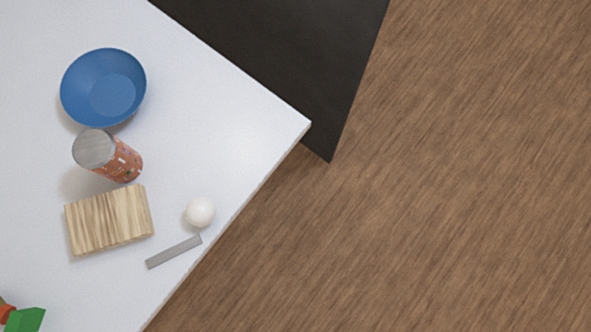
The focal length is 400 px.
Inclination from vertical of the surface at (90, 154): 90 degrees
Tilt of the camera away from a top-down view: 14 degrees
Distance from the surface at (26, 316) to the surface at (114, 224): 18.3 cm
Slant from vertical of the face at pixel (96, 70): 46 degrees
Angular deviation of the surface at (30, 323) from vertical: 0 degrees
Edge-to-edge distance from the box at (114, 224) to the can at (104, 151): 1.4 cm
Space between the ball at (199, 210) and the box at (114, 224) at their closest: 6.4 cm
